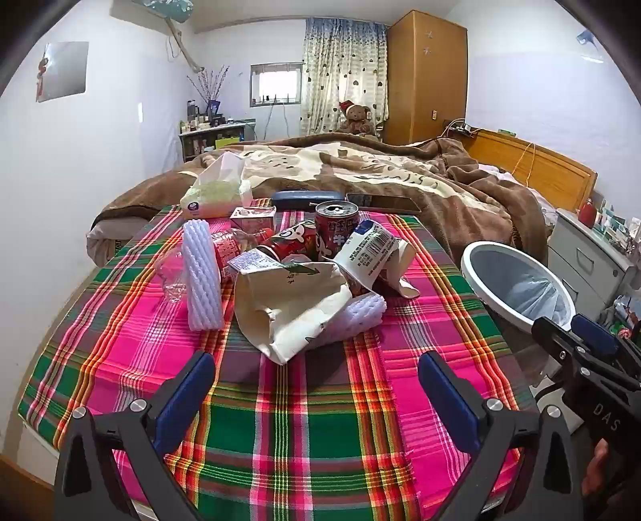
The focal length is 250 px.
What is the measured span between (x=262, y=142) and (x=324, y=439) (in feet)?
6.33

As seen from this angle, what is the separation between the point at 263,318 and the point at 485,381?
0.684ft

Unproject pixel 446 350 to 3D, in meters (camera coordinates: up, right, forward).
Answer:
(-0.068, 0.126, 0.212)

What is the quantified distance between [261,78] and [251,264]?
290.1 centimetres

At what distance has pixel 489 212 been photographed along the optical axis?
28.36 inches

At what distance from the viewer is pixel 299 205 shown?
47.0 cm

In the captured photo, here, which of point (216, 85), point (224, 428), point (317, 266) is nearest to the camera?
point (224, 428)

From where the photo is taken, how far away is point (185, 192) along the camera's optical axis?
62.8cm

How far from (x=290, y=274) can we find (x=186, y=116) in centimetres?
277.7

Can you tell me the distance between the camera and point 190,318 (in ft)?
0.69

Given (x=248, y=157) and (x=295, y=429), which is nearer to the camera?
(x=295, y=429)

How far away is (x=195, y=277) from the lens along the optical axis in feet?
0.69

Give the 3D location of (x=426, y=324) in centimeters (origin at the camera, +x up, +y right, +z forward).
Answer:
(-4.5, 11.4, 24.1)

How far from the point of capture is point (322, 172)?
913 millimetres

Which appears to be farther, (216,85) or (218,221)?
(216,85)

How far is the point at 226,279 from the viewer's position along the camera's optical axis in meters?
0.29

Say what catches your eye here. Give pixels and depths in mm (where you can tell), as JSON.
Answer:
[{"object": "white foam net sleeve", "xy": [202, 277]}, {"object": "dark glasses case", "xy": [308, 199]}, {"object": "tissue pack", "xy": [216, 196], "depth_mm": 427}, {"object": "crumpled cream paper bag", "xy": [288, 305], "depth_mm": 191}, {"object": "crushed white paper cup", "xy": [366, 252], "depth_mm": 228}, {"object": "clear plastic wrapper", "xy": [172, 277]}]

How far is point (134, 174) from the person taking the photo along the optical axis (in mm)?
1332
